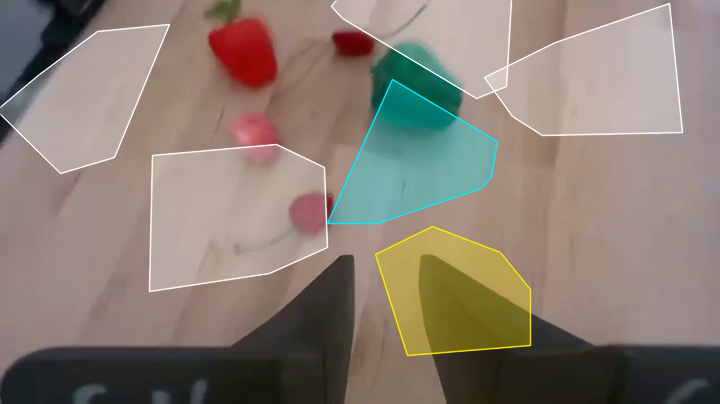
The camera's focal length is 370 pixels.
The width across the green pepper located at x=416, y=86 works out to 5 cm.
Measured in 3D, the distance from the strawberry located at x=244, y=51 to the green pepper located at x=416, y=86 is 11 cm.
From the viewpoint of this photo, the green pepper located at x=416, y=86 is 20 cm away.
